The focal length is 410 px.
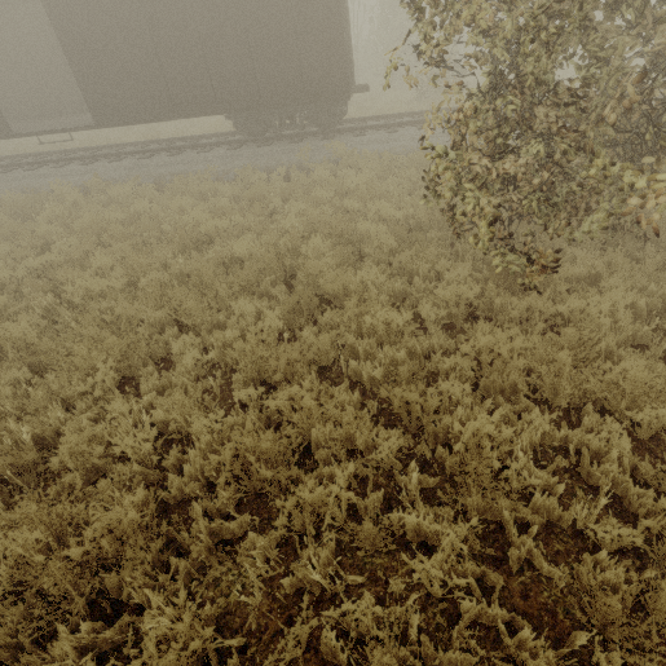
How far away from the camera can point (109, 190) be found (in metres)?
11.7

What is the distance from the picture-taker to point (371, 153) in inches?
476

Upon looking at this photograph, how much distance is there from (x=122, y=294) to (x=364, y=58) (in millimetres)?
29153

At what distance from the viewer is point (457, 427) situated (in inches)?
148

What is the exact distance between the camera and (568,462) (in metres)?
3.86

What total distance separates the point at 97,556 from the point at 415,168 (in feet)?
33.3

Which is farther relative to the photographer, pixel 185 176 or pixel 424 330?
pixel 185 176

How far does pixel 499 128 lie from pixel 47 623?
6606mm

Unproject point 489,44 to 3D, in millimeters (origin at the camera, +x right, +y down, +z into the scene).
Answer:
(1786, -3273, 4497)

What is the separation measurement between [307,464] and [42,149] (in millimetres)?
23009

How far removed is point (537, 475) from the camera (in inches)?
142

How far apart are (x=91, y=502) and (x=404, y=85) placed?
26655 millimetres

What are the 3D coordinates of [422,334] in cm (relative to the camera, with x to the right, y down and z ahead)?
(124, 1, 558)

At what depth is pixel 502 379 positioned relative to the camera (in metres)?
4.48

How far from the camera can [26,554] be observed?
11.5 feet

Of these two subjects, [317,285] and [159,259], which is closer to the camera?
[317,285]

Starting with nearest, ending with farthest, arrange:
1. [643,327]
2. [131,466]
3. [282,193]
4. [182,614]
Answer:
[182,614], [131,466], [643,327], [282,193]

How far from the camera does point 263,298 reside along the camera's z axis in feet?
21.7

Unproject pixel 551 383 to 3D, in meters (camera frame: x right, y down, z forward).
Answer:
(2.34, 0.53, 4.27)

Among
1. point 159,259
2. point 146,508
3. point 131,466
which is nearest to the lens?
point 146,508

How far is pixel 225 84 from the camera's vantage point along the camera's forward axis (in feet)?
39.8

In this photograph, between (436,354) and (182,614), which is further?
(436,354)

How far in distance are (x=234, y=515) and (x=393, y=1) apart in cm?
2710
